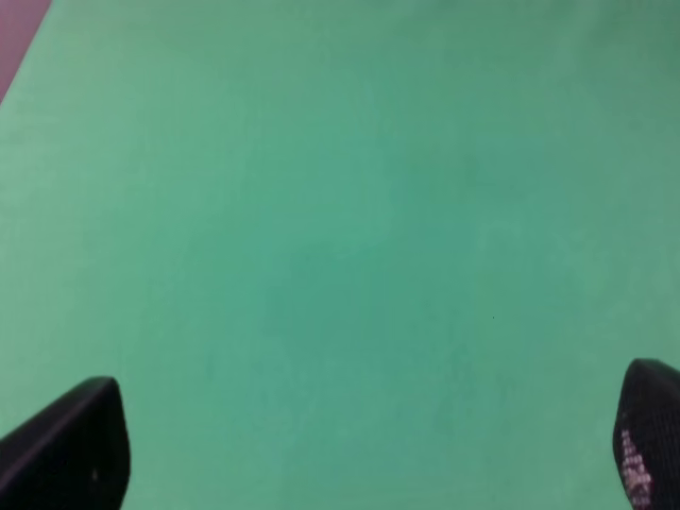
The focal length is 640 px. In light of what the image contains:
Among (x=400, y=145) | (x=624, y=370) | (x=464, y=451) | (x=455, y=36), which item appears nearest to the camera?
(x=464, y=451)

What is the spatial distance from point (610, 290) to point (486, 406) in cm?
11.4

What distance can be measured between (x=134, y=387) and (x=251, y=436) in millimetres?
69

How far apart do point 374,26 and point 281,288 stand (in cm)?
24.1

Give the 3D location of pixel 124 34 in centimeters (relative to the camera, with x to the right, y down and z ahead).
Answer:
(-15.8, -16.1, 48.3)

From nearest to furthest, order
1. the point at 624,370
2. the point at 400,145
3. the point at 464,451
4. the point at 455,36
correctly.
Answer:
the point at 464,451, the point at 624,370, the point at 400,145, the point at 455,36

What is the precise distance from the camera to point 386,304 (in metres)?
0.39

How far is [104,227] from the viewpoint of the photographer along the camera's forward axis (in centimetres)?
40.0

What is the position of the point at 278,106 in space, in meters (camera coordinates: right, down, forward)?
(-0.043, -0.103, 0.460)

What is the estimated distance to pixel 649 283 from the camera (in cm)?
40.7

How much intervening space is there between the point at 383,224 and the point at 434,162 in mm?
65

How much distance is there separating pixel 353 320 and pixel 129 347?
12.7cm

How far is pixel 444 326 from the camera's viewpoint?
1.254 ft

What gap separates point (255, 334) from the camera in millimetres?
371

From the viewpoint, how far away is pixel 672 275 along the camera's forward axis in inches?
16.17

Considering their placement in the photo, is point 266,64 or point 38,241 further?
point 266,64

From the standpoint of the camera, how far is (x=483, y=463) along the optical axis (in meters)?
0.34

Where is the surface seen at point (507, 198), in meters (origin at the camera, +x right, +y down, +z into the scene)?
(0.113, -0.036, 0.433)

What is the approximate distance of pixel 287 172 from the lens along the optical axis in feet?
1.42

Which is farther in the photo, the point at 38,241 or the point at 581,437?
the point at 38,241

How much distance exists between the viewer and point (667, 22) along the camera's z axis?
21.03 inches

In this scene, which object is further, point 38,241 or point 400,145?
point 400,145

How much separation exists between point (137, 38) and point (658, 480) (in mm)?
471
